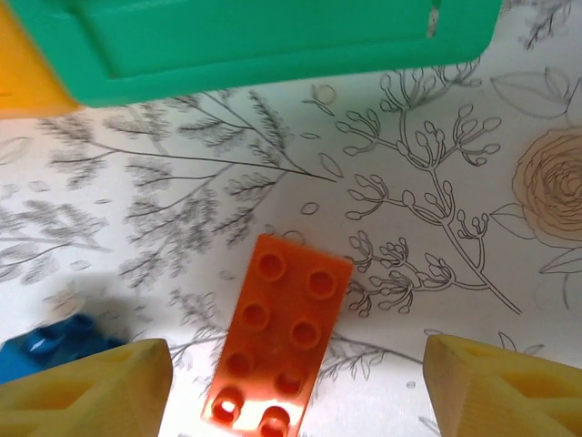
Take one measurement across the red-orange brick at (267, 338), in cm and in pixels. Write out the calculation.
Physical size ≈ 3.1 cm
Edges: (230, 326), (323, 357)
Apparent size = sqrt((323 - 230)^2 + (357 - 326)^2) = 98 px
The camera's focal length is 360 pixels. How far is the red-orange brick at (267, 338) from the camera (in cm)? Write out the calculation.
Distance from the camera = focal length * physical size / apparent size = 360 * 3.1 / 98 = 11.4 cm
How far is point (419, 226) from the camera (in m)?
0.124
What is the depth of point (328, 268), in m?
0.111
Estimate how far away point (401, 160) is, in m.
0.125
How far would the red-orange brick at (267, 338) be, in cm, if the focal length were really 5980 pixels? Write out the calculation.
Distance from the camera = focal length * physical size / apparent size = 5980 * 3.1 / 98 = 189.2 cm
